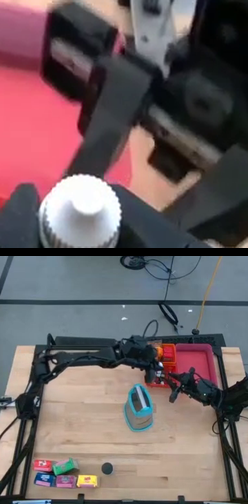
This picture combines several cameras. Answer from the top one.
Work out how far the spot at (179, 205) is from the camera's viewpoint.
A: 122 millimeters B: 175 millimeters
B: 175 millimeters
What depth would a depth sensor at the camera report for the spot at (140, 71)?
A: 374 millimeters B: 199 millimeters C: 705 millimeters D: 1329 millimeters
B: 199 millimeters
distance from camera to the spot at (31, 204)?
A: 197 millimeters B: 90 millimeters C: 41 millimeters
B: 90 millimeters
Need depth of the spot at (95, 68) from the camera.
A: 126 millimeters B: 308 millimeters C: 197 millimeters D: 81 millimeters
C: 197 millimeters
